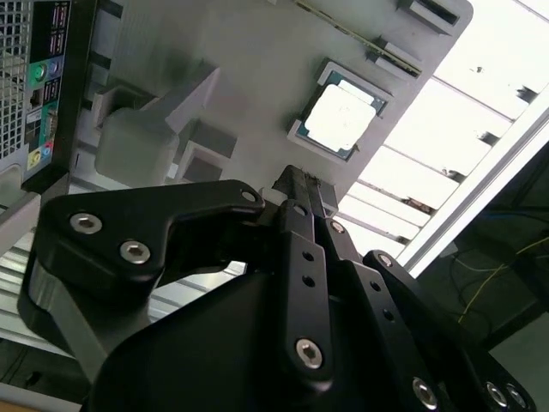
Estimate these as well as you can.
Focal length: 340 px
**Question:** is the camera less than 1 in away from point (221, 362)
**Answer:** no

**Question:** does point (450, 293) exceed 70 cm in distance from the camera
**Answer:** yes

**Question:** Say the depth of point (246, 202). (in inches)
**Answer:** 4.3 in

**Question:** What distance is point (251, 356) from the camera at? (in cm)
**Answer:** 6.5 cm

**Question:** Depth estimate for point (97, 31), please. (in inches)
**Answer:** 9.7 in

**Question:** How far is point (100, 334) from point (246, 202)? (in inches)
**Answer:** 2.3 in

